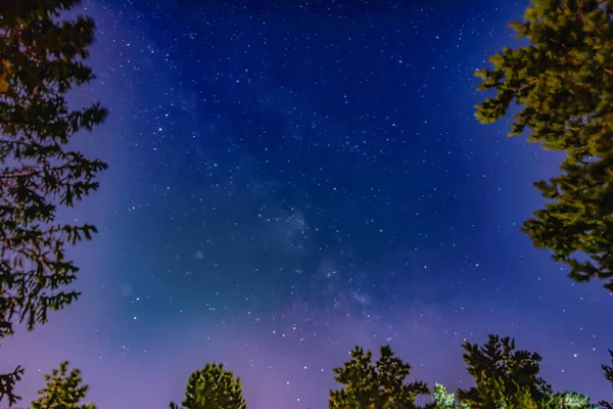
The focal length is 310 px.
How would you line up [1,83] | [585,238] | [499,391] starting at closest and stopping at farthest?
[1,83] < [585,238] < [499,391]

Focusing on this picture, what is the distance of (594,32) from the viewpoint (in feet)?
24.9

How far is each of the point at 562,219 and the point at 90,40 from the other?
13343 millimetres

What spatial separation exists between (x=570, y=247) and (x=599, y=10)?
6068 millimetres

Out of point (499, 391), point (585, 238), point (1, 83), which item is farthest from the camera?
point (499, 391)

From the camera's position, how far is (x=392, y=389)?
15.2 m

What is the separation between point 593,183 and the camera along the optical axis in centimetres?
758

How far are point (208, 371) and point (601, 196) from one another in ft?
50.7

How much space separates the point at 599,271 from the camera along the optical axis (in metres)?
7.64

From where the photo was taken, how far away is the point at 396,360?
16.0 metres

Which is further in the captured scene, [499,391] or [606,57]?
[499,391]

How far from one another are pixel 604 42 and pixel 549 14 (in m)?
1.81

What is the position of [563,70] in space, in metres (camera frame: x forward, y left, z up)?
(8.24, -6.74, 3.52)

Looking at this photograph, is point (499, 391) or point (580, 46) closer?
point (580, 46)

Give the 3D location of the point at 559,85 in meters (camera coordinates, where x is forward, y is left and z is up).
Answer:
(8.29, -6.67, 3.14)

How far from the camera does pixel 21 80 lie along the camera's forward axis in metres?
7.67

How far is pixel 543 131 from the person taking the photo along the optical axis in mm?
9055

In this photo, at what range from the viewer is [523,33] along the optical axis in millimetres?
8594

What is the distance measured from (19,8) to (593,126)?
12546mm

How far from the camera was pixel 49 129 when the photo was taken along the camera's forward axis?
8945mm

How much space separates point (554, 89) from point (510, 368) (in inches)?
561

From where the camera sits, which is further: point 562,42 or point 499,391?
point 499,391

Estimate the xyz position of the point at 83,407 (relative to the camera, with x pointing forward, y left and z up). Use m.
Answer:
(14.13, 10.04, -9.12)
